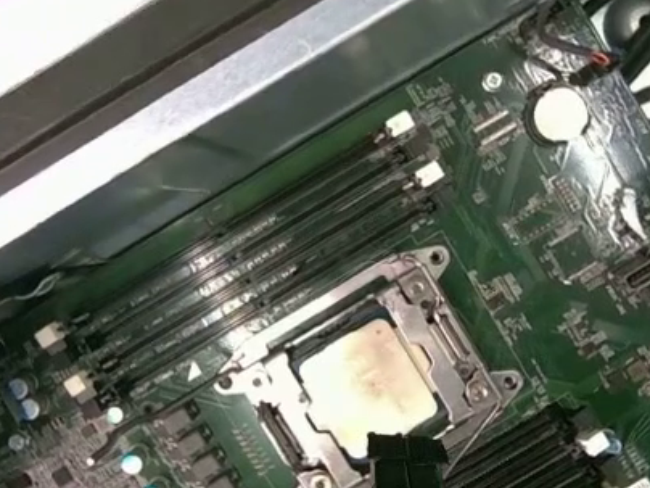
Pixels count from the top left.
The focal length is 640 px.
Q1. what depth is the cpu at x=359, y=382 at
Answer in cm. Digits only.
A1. 24.1

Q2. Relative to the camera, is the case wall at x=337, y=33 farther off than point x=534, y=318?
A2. Nope.

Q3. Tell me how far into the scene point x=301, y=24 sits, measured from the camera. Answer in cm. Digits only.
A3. 9.4

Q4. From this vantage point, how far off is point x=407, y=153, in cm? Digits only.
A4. 22.5

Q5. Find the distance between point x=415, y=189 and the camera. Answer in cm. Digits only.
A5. 23.5

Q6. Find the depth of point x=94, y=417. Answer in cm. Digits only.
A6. 23.9

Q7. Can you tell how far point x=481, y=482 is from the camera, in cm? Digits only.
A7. 24.5

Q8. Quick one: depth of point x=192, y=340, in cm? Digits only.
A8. 25.2

